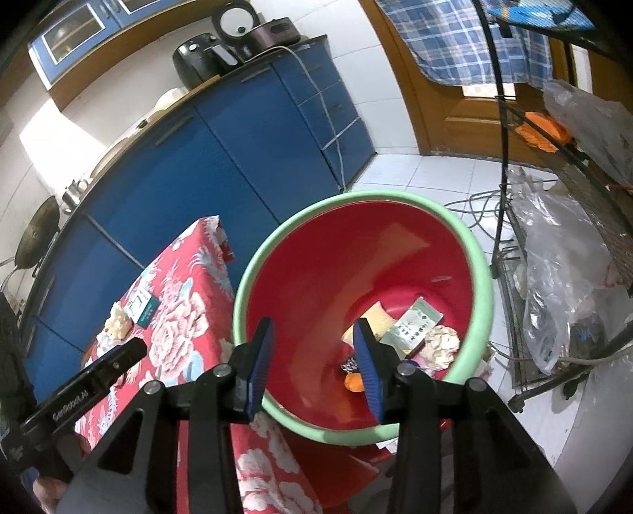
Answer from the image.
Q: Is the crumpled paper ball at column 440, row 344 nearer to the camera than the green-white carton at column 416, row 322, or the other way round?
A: The crumpled paper ball, by the look of it.
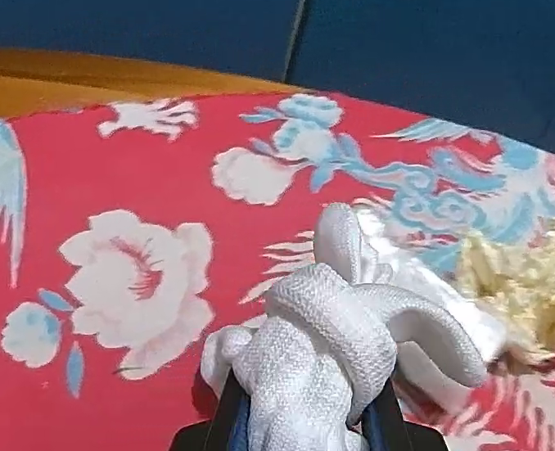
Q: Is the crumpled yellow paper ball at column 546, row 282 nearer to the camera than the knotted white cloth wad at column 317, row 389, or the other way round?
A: The knotted white cloth wad, by the look of it.
